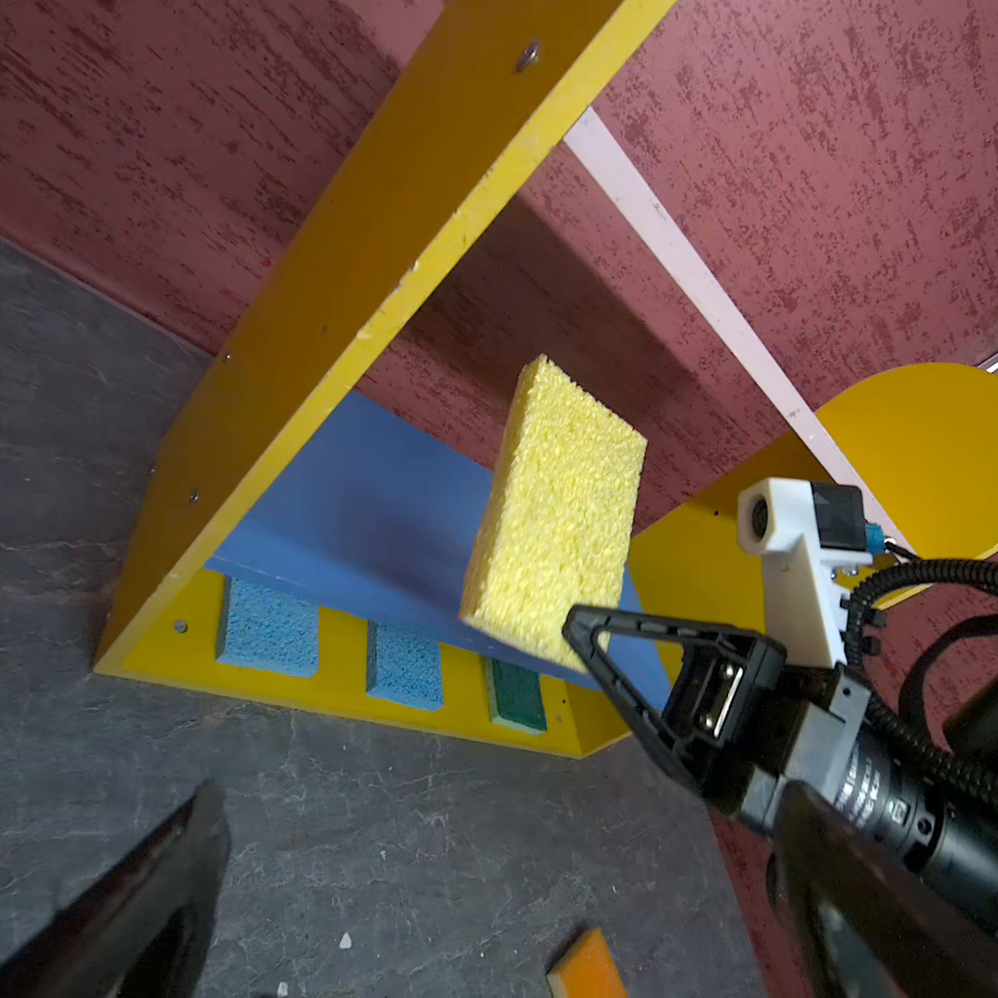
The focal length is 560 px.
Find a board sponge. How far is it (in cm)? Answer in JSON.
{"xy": [565, 486], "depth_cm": 25.5}
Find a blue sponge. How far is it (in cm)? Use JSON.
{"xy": [271, 621], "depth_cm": 44.1}
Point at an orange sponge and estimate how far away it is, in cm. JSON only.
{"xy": [593, 965], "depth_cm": 49.7}
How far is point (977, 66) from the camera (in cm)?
51.8
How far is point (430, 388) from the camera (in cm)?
68.9
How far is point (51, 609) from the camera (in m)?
0.363
